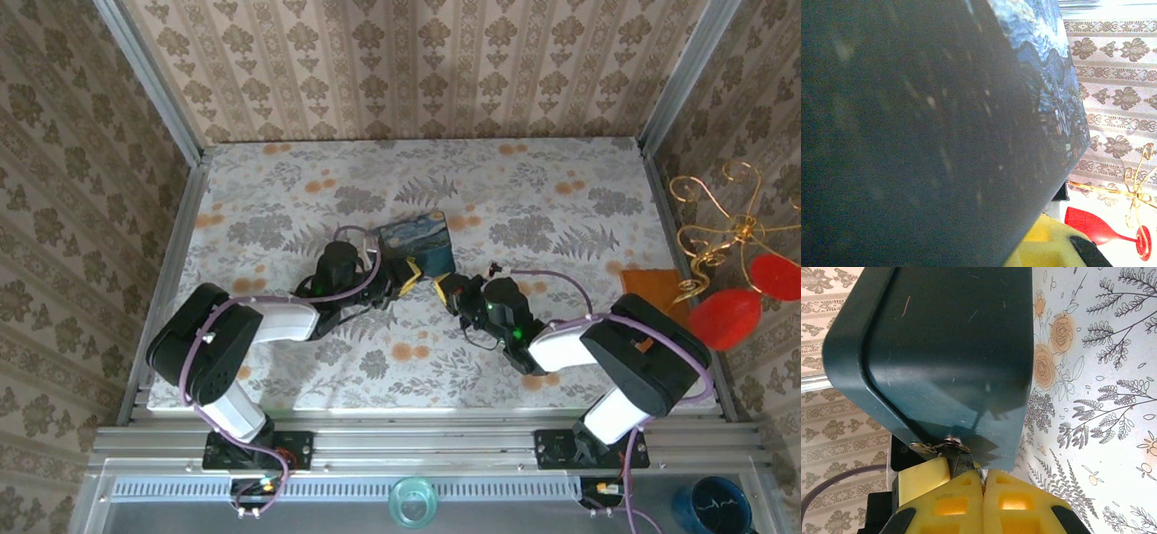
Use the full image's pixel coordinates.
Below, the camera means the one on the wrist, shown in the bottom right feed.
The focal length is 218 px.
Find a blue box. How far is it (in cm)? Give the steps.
Location: (951, 350)
Edges: (825, 369), (1032, 369)
Apparent size = 1032 - 825 = 207 px
Real size ≈ 7.4 cm
Depth = focal length × real size / apparent size = 218 × 7.4 / 207 = 7.8 cm
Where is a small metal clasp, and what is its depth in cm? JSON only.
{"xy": [937, 446], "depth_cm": 13.4}
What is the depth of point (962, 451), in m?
0.132
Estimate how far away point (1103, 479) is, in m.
0.155
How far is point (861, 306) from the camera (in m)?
0.084
